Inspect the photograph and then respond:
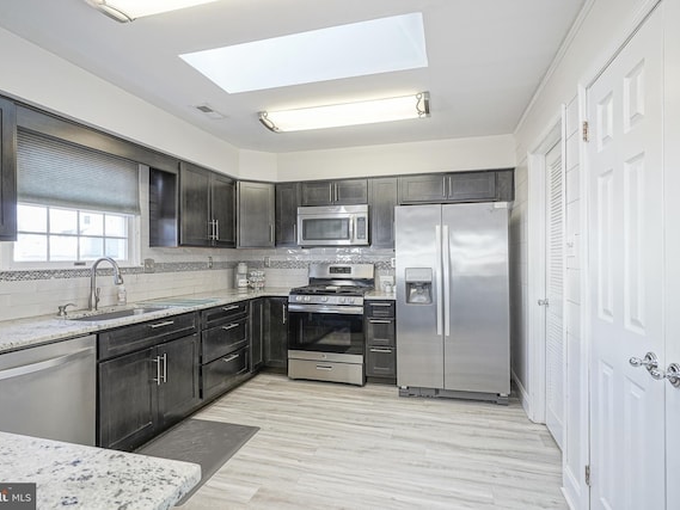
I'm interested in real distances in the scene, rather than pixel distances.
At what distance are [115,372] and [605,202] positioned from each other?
9.07 ft

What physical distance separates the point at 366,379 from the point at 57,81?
3.45m

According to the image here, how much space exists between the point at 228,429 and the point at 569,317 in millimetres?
2440

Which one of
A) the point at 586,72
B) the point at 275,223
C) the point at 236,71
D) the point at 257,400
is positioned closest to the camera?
the point at 586,72

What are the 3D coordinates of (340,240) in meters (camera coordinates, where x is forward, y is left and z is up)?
(4.14, 0.00, 0.16)

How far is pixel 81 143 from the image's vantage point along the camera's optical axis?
8.19ft

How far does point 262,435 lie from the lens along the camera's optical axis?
2.73 meters

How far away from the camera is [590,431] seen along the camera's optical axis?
5.76ft

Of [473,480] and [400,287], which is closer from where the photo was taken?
[473,480]

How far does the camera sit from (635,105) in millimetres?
1364

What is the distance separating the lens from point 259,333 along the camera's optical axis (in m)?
4.04

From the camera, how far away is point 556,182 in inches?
102

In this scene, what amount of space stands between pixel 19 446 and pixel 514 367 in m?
3.92

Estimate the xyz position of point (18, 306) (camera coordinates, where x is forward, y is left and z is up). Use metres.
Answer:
(2.34, 2.04, -0.33)

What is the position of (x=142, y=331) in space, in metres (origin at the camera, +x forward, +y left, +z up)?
(2.48, 1.32, -0.51)

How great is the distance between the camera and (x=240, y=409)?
3.19 metres

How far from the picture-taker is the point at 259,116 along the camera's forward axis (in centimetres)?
312

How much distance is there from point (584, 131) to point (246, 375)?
3472 mm

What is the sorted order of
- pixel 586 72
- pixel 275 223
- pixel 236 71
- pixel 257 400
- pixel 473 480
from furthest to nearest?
pixel 275 223 > pixel 257 400 > pixel 236 71 > pixel 473 480 > pixel 586 72

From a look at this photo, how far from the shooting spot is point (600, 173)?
1.64 meters

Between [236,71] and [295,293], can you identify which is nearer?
[236,71]

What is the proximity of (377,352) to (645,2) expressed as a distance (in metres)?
3.12

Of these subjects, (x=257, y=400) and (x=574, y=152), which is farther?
(x=257, y=400)
